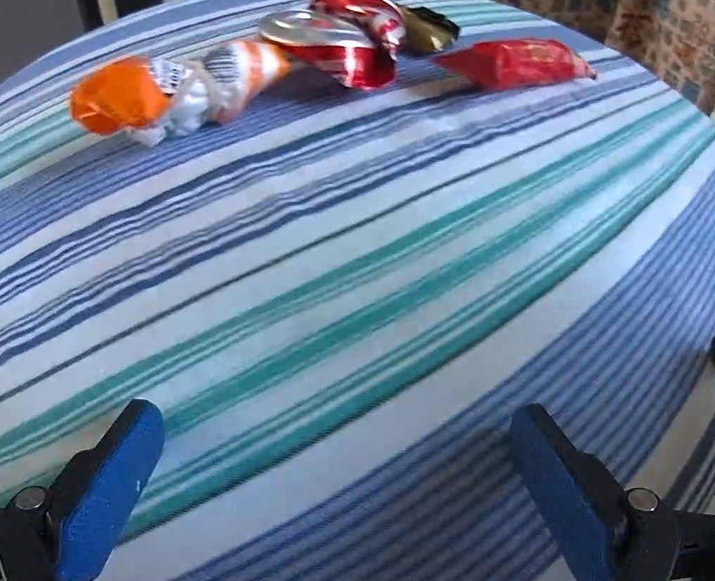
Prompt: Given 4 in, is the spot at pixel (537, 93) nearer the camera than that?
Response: no

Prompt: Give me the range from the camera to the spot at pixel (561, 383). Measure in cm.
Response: 12.8 cm

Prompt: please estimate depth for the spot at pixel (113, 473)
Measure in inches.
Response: 3.2 in

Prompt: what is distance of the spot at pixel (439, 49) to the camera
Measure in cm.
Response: 24.2 cm

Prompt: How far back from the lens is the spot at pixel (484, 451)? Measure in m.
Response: 0.114 m

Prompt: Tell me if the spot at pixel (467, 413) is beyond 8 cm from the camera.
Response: yes

